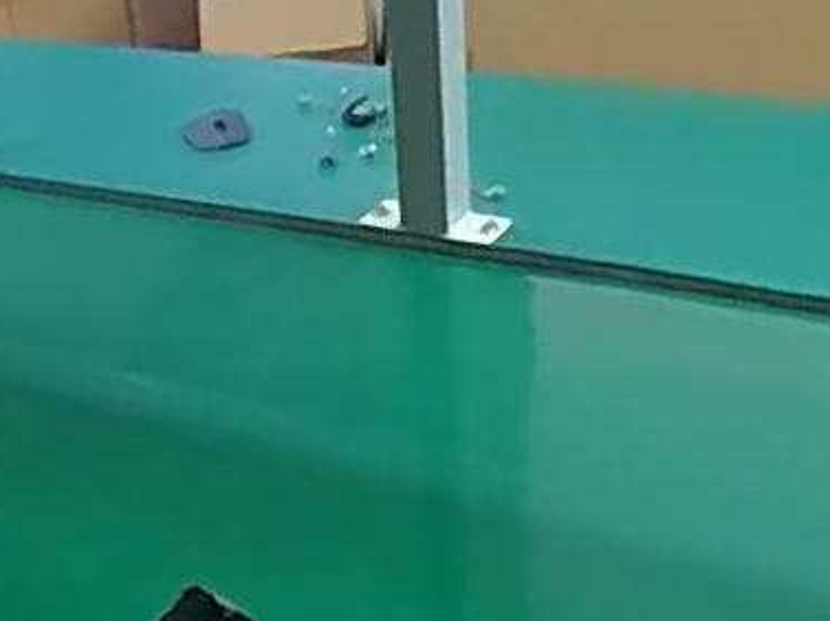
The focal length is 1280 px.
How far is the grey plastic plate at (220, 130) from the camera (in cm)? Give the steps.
Edge pixels: (182, 138), (249, 123)
Actual size ≈ 6.3 cm
Size in the image = √((249 - 182)² + (138 - 123)²) = 69 px
Distance from the camera = focal length × actual size / size in the image = 1280 × 6.3 / 69 = 116.9 cm
